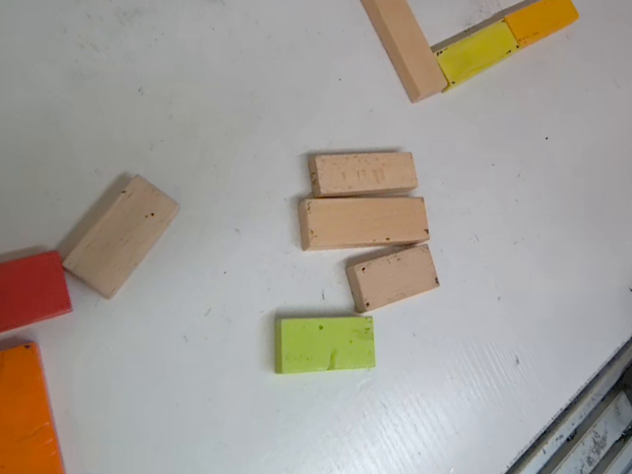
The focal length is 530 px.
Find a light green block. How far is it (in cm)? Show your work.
Pixel: (323, 345)
Opposite edges: (275, 346), (374, 344)
Size in pixels = sqrt((374 - 275)^2 + (346 - 344)^2) = 99 px
Actual size: about 6.1 cm
Depth = focal length * actual size / size in pixels = 530 * 6.1 / 99 = 32.7 cm
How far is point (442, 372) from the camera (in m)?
0.359
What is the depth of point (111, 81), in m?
0.313
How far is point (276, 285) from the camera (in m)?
0.324
